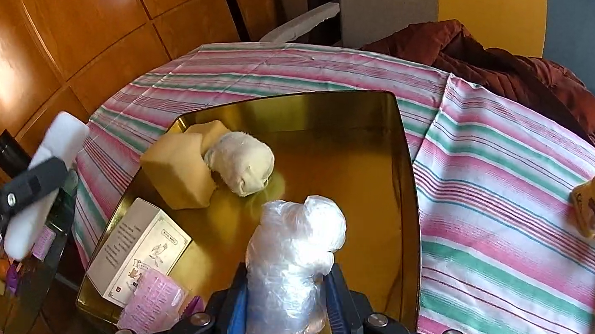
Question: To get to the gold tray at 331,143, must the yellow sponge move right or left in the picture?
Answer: right

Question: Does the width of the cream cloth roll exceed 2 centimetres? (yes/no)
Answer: yes

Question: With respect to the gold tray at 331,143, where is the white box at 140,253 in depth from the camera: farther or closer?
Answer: closer

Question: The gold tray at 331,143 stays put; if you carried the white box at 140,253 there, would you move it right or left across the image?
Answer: right

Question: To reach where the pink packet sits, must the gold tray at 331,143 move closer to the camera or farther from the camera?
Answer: closer

